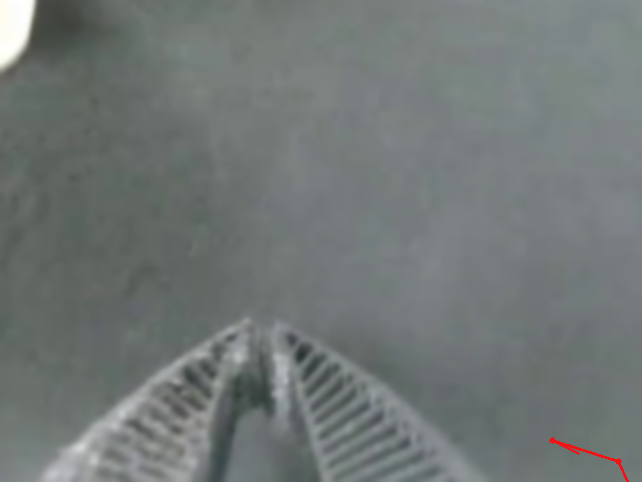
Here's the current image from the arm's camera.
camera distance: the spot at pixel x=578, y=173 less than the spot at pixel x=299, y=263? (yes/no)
No.
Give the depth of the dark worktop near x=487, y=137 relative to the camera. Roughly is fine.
About 8 in.
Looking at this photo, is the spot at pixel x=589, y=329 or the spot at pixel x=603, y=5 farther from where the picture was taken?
The spot at pixel x=603, y=5.
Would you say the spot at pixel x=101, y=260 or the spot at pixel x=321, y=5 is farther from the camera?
The spot at pixel x=321, y=5.
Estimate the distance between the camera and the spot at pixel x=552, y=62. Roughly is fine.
About 9 in.
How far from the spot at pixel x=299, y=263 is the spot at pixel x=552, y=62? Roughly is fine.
About 5 in.
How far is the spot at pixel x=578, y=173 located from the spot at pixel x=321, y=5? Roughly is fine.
About 4 in.
